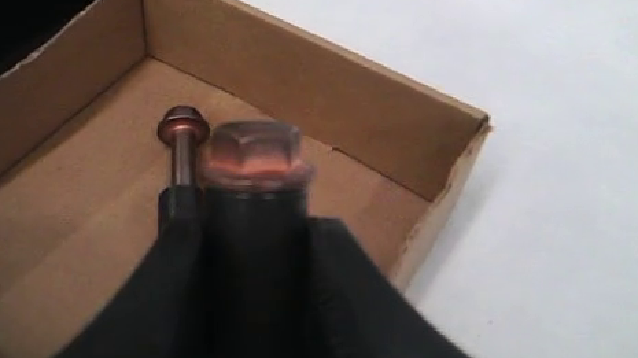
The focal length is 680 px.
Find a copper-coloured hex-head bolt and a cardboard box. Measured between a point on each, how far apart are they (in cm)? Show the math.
Copper-coloured hex-head bolt: at (184, 128), depth ~ 25.7 cm
Cardboard box: at (4, 217), depth ~ 23.9 cm
Offset across the image ~ 6.8 cm
Depth offset = 25.7 - 23.9 = 1.8 cm
Straight-line distance = sqrt(offset across the image**2 + depth offset**2) = sqrt(6.8**2 + 1.8**2) = 7.0 cm
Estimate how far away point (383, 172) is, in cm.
25.5
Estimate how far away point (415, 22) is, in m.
0.32
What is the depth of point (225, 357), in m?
0.11
